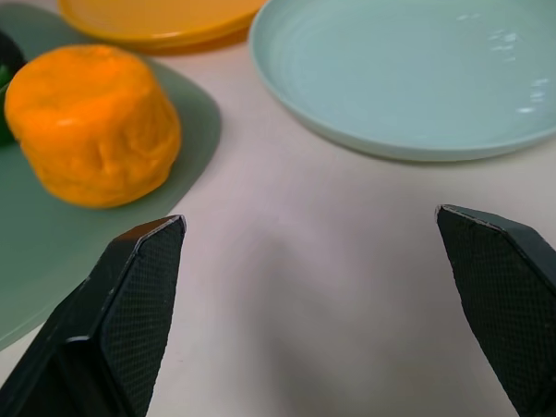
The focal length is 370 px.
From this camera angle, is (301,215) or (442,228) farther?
(301,215)

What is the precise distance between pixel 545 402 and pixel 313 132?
151mm

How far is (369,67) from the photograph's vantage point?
0.215m

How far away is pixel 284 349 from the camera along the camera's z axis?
0.131 meters

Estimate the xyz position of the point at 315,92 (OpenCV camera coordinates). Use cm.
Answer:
(2.1, -6.5, 20.5)

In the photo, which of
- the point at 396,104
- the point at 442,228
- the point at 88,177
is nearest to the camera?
the point at 442,228

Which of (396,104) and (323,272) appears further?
(396,104)

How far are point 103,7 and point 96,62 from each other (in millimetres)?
189

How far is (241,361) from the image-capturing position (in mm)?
129

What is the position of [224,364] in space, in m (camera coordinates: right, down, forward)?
(-0.019, 0.055, 0.129)

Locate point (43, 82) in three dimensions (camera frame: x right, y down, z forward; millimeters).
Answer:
(-93, -50, 141)

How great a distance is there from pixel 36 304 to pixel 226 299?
0.080m

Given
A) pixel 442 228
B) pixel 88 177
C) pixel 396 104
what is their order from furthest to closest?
1. pixel 396 104
2. pixel 88 177
3. pixel 442 228

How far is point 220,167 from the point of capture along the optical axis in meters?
0.183

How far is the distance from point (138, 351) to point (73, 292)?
0.016 meters

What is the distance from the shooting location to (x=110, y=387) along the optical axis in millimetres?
61

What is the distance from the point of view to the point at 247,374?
0.127 metres

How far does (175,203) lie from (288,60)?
117 mm

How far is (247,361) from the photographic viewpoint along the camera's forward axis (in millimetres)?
129

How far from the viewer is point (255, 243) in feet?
0.511

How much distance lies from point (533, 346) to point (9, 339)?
0.171 metres

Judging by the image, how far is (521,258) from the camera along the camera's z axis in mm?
68

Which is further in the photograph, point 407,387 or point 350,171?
point 350,171
